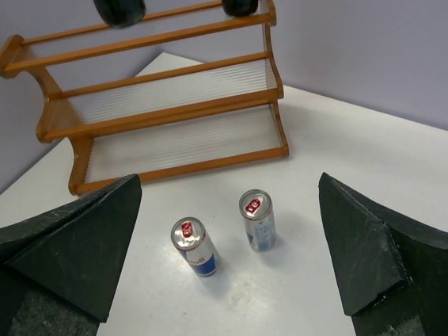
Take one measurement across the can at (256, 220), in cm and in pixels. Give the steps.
Physical span ≈ 4.5 cm
Edge pixels: (244, 222), (273, 218)
Span in pixels = √((273 - 244)² + (222 - 218)²) = 29 px
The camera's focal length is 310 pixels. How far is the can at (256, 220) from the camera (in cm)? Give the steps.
Distance = focal length · physical span / span in pixels = 310 · 4.5 / 29 = 48.1 cm
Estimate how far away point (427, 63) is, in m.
0.61
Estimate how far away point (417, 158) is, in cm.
64.8
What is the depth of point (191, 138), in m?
0.77
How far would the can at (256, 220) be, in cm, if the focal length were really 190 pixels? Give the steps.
Distance = focal length · physical span / span in pixels = 190 · 4.5 / 29 = 29.5 cm
